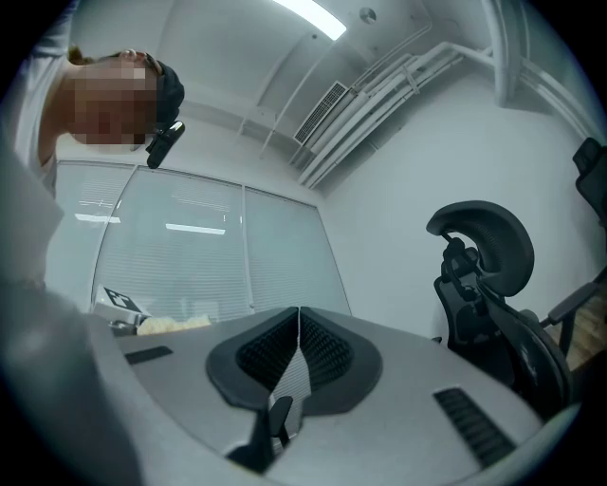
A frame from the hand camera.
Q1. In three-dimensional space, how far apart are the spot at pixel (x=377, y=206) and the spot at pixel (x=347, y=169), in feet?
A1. 2.8 feet

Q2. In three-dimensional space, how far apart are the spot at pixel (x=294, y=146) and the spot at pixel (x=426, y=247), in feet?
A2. 7.9 feet

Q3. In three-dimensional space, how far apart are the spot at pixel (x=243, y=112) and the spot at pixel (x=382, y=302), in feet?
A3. 9.4 feet

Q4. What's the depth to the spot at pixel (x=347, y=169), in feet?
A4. 6.7 feet

